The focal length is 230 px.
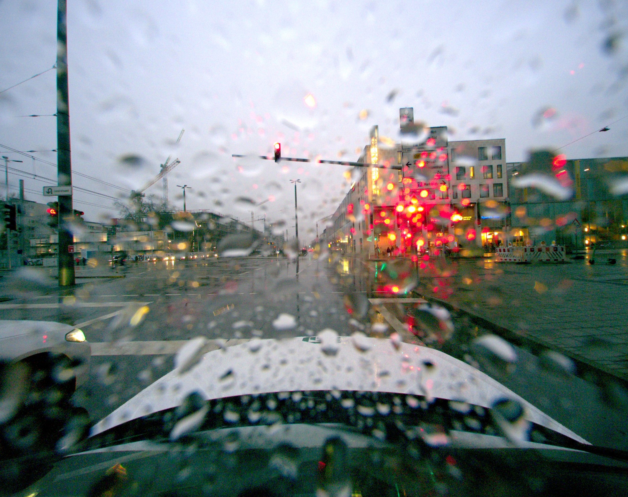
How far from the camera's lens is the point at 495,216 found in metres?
44.4

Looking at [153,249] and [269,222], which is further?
[153,249]

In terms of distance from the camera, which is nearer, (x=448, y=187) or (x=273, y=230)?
(x=448, y=187)

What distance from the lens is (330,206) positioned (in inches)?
2216

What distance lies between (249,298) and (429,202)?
45219mm

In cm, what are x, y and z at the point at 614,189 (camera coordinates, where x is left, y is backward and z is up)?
(-5882, -4667, 1121)

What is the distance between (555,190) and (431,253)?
4188 centimetres

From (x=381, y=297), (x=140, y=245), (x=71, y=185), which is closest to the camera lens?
(x=381, y=297)

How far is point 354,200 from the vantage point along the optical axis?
59.5 meters

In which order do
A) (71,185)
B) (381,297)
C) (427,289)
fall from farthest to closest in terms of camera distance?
(71,185)
(427,289)
(381,297)

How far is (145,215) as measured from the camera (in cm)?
7433

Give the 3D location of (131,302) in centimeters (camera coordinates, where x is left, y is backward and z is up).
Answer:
(544, -682, -159)

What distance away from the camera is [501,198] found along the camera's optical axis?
44297 mm

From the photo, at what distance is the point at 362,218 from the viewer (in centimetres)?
5106

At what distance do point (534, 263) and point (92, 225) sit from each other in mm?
24513

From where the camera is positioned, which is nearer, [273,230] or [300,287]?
[300,287]

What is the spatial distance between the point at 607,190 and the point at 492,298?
6795cm

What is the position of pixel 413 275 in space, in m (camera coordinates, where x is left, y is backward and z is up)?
(-4.32, -10.63, -1.25)

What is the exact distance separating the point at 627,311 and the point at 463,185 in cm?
673

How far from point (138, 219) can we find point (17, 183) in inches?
3390

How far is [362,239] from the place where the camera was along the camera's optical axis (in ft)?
168

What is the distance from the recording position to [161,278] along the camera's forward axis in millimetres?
12659

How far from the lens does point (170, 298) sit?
7462 mm
